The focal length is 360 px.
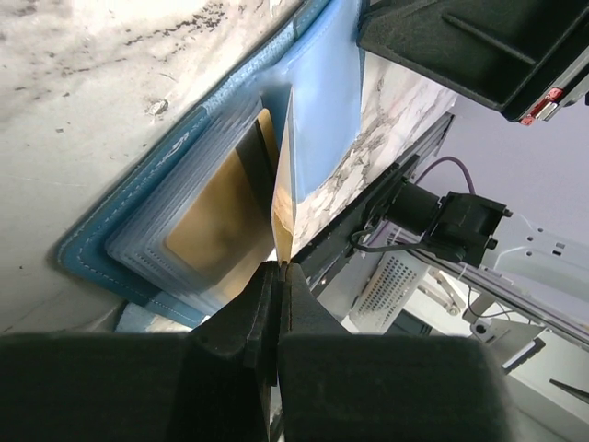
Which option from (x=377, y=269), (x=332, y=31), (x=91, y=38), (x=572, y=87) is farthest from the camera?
(x=377, y=269)

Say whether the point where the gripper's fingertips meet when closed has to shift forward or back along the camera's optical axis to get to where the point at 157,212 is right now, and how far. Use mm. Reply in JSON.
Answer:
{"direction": "back", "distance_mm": 50}

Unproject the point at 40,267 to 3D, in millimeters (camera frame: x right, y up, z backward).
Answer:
(-65, -11, -90)

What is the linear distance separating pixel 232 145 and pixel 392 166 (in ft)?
1.27

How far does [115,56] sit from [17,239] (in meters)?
0.05

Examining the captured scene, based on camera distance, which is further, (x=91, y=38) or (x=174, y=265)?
(x=174, y=265)

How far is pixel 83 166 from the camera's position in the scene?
0.09 metres

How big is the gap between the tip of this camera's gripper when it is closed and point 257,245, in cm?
2.1

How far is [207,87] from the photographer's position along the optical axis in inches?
4.22

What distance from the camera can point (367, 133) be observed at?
279 mm

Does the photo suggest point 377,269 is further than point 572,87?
Yes

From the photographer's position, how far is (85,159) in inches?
3.35

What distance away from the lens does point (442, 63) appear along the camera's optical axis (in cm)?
16.6

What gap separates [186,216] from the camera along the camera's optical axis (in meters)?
0.10

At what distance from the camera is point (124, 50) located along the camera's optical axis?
8.0 centimetres

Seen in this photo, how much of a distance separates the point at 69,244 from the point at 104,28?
0.05 metres

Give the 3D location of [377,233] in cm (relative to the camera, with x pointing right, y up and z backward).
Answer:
(13.9, -1.4, -62.5)

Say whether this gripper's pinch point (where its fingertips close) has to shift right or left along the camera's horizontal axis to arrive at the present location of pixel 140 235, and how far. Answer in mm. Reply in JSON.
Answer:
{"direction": "left", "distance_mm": 36}

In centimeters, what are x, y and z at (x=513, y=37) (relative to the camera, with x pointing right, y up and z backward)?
(9.6, 8.4, -15.9)

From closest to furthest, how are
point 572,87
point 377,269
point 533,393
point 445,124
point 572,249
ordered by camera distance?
point 572,87
point 572,249
point 445,124
point 377,269
point 533,393

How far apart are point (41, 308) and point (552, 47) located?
0.694ft

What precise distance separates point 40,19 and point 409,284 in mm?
933

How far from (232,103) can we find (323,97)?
0.06 meters

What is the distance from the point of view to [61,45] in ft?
0.22

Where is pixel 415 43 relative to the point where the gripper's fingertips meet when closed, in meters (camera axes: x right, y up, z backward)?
(0.058, 0.098, -0.008)

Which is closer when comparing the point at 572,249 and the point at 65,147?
the point at 65,147

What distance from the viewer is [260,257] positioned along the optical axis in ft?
0.57
